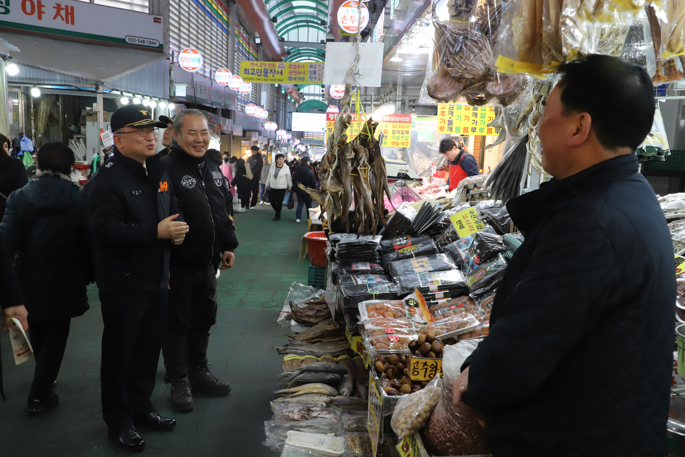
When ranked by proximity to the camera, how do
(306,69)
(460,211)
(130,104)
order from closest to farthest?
(130,104)
(460,211)
(306,69)

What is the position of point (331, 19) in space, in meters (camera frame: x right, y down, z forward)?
(-0.52, -9.81, 22.98)

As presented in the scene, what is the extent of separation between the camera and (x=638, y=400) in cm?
119

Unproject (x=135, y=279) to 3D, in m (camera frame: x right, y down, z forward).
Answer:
(-1.20, 0.30, 2.85)

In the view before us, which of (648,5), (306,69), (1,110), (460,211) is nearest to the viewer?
(648,5)

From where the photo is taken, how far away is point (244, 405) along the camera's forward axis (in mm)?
3607

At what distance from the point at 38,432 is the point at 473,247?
315 cm

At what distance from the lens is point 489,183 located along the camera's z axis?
347 centimetres

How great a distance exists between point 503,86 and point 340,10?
8.15 metres

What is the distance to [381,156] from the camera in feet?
13.1

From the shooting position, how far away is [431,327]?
2.82 m

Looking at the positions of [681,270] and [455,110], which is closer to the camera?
[681,270]

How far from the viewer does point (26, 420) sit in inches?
127

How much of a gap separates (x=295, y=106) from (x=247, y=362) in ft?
205

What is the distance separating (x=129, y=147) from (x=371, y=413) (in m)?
2.03

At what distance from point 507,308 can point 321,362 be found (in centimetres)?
258

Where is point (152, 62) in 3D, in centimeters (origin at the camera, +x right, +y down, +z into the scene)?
(-383, -334, 989)

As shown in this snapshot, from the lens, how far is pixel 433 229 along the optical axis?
14.8 feet

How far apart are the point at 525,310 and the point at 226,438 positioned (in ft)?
8.48

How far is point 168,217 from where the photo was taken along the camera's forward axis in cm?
295

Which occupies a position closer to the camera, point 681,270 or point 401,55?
point 681,270

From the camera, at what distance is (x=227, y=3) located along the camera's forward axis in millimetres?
21859

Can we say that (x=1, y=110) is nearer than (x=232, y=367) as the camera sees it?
No
